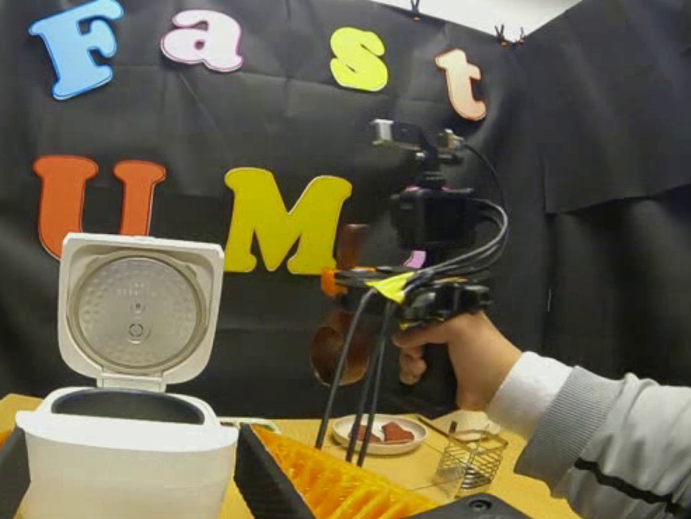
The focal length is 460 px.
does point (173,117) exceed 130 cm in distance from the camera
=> no
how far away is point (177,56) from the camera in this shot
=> about 95.6 cm
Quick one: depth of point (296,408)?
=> about 111.3 cm
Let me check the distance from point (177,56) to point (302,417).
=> about 109.9 cm
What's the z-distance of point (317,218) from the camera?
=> about 110.8 cm
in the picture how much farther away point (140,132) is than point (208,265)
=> about 34.5 cm
